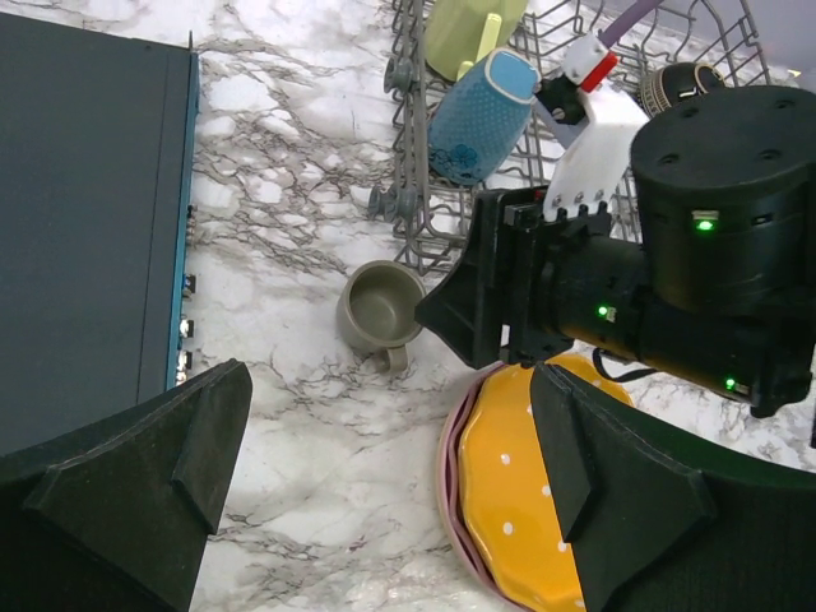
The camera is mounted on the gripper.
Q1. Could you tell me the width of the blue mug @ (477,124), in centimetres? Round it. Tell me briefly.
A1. It's about 7 cm across.

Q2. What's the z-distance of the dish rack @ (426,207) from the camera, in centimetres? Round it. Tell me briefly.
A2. Looks like 36 cm.

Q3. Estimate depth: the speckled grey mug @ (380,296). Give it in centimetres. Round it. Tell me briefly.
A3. That's 42 cm.

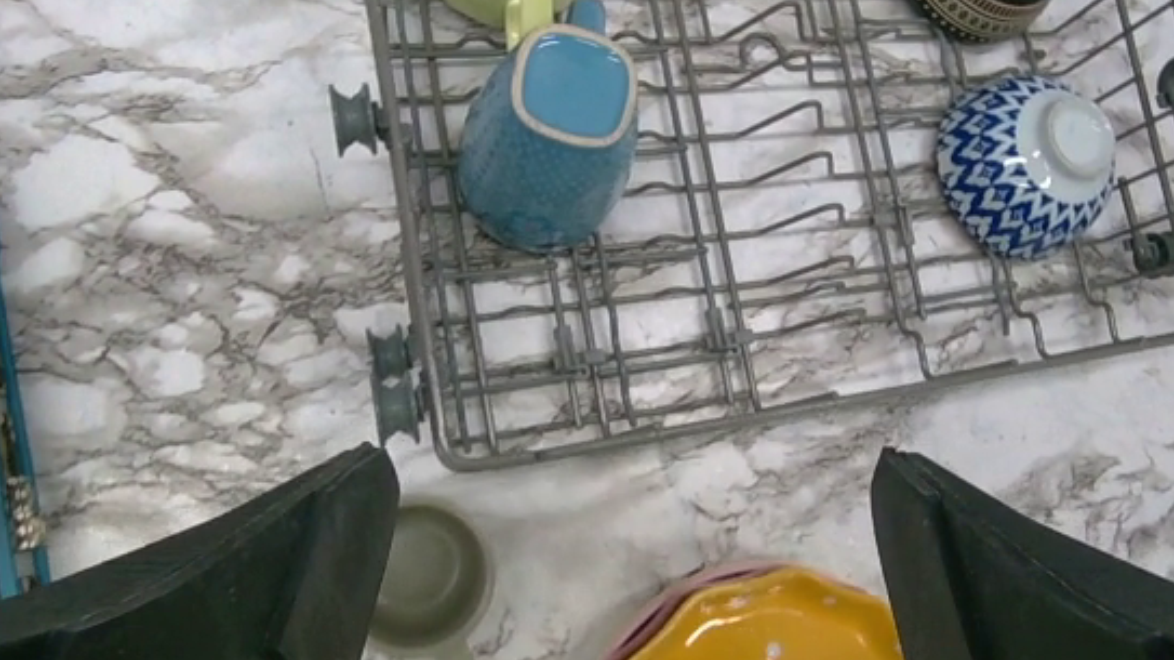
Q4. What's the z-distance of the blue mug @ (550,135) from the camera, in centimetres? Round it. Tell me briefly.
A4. Looks like 33 cm.

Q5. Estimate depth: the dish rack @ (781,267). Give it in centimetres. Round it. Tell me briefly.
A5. That's 48 cm.

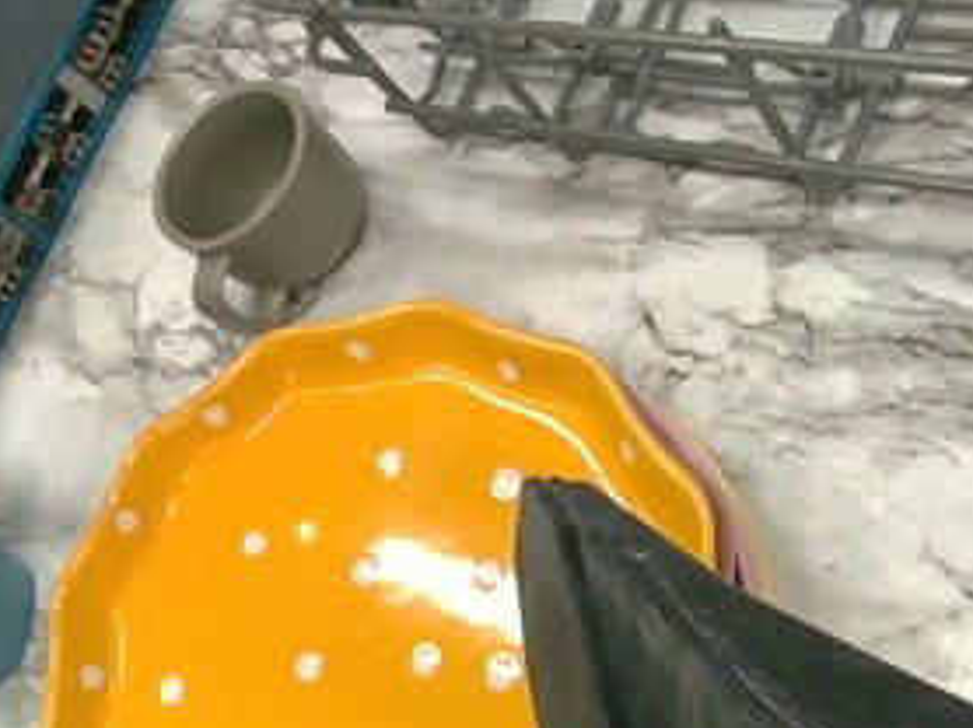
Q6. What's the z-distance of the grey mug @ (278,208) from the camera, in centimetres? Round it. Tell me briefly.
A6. Looks like 46 cm.

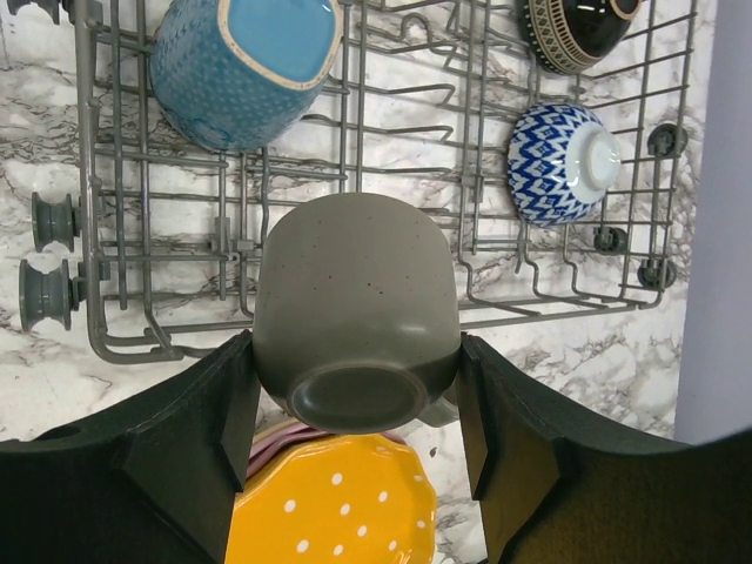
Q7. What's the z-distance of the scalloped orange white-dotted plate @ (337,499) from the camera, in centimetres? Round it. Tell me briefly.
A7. Looks like 31 cm.

